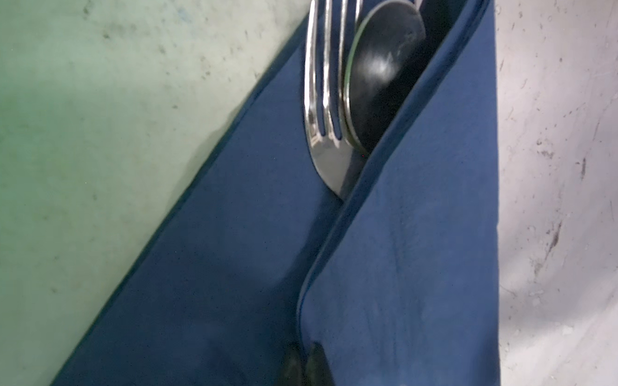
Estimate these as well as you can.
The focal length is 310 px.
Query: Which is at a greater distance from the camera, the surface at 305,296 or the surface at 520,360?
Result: the surface at 520,360
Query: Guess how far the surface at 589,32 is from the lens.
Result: 156 mm
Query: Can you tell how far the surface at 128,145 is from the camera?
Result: 84 mm
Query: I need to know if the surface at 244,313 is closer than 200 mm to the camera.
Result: yep
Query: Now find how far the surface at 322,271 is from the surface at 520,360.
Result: 130 mm
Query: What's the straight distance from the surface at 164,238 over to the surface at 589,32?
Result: 211 mm
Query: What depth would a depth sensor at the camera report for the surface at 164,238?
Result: 89 mm
